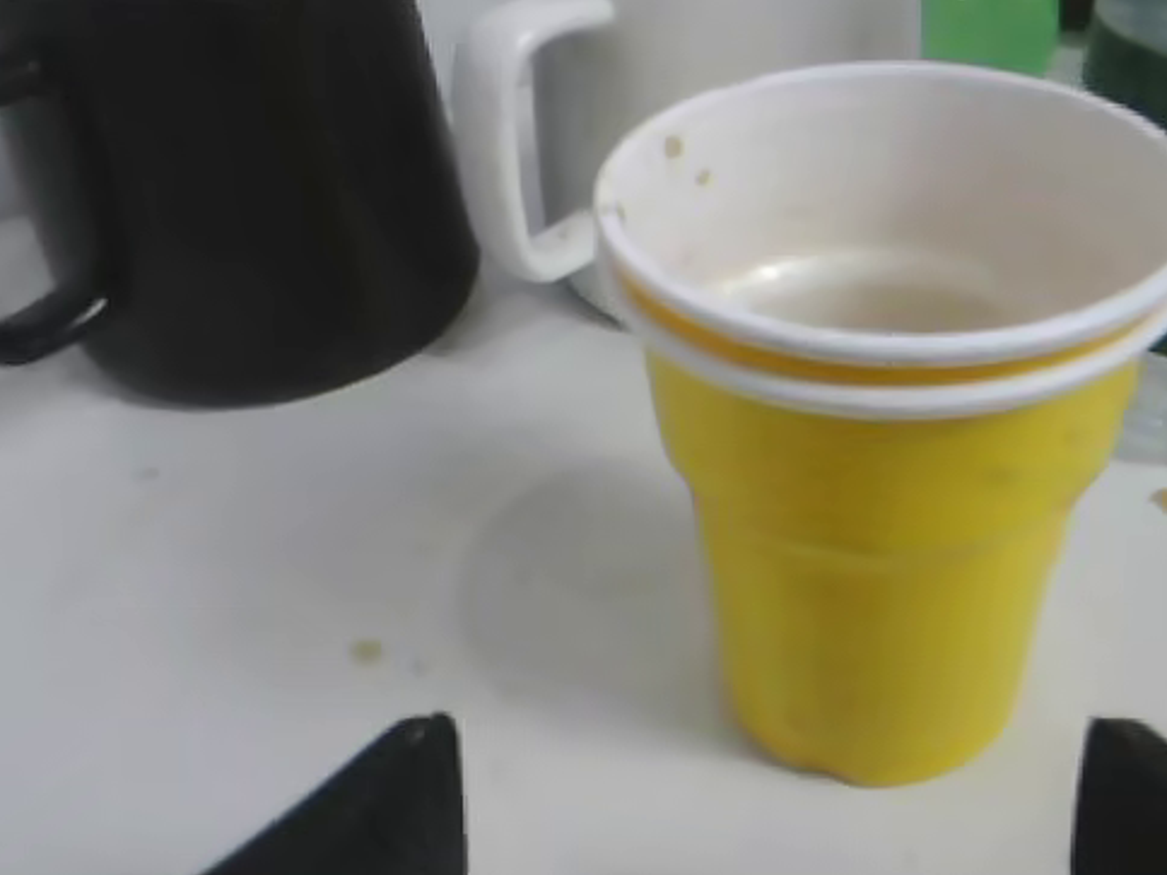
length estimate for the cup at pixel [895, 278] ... 0.088 m
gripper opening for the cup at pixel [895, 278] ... 0.060 m
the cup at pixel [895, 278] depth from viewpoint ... 0.178 m
